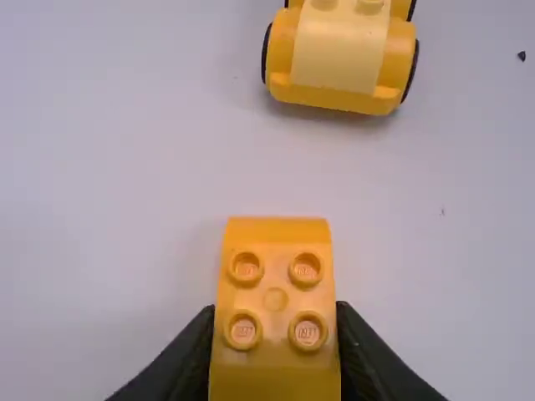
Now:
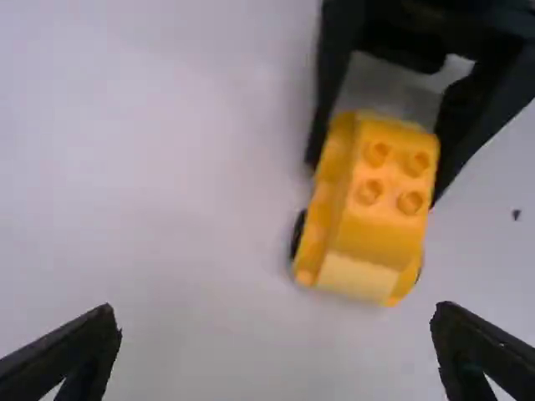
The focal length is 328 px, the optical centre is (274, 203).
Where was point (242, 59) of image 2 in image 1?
out of view
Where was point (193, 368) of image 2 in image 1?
[144, 247]
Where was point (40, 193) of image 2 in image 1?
out of view
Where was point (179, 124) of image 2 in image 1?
[136, 25]
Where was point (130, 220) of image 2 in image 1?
[75, 104]
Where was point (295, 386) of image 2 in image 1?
hidden
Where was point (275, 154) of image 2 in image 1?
[241, 37]
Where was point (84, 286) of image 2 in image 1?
[7, 171]
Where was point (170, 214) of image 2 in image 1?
[123, 94]
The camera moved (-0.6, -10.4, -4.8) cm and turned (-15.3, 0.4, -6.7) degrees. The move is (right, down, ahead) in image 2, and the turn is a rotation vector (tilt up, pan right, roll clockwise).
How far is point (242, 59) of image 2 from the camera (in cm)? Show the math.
Match in image 1: out of view, so can't triangulate
Estimated depth ~ 20.6 cm
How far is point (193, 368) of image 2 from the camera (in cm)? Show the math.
Match in image 1: (144, 247)
Lens distortion: small
Corrected for the turn = (144, 247) rotated by (15.3, -0.4, 6.7) degrees = (141, 143)
Parallax in y = 143 - 368 = -225 px
Pixels from centre = 143 - 203 = -60 px
Depth = (focal length * move down - pixels from centre * move ahead) / parallax = (328 * (-10.4) - (-60) * (-4.8)) / (-225) = (-3411.2 - 288) / (-225) = -3699.2 / (-225) = 16.4 cm
